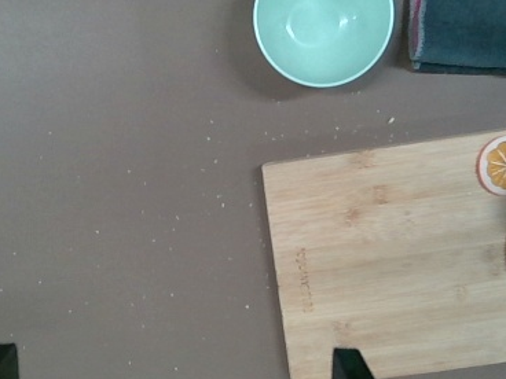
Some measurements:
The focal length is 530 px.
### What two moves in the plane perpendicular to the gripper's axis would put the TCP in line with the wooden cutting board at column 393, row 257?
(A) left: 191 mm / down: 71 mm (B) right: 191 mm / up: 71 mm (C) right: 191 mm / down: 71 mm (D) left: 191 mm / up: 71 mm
(C)

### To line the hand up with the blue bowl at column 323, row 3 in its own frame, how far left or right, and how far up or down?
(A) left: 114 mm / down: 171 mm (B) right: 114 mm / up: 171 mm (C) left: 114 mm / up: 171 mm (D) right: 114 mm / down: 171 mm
(B)

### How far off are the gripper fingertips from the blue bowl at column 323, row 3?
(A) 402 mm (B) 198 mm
(A)

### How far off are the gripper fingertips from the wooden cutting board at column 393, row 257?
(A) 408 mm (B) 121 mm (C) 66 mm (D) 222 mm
(A)

